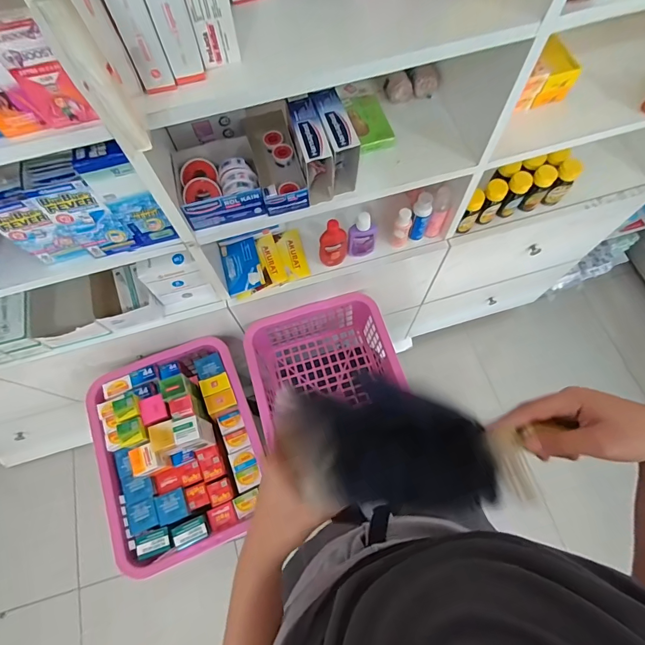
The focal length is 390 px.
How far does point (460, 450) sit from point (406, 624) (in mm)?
130

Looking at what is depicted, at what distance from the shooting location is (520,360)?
156.7cm

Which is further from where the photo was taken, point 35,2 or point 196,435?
point 196,435

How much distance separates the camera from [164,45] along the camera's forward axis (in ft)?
1.249

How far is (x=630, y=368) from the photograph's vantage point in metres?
1.415

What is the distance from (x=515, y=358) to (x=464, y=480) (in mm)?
1425

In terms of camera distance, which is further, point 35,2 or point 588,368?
point 588,368

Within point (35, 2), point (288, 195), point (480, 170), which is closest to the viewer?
point (35, 2)

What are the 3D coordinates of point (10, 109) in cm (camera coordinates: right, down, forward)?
(-30.1, -20.5, 37.5)

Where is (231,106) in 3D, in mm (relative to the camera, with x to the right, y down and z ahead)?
(-105, -248, 445)

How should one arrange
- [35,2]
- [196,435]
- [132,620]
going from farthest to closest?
[132,620], [196,435], [35,2]

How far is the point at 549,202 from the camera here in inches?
33.61

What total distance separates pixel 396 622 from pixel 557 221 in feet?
3.098

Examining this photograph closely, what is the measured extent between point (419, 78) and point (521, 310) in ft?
3.633

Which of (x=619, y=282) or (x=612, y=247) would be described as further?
(x=619, y=282)

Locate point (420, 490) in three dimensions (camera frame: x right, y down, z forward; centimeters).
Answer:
(8.0, 13.8, 31.8)

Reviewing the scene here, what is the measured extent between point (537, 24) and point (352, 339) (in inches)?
27.50

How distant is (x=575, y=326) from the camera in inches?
58.23

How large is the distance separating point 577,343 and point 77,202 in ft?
5.391

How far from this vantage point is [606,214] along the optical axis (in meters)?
0.893

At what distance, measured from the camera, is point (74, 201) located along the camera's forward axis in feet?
1.603

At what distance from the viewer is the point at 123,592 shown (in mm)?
1276

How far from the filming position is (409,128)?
0.707m
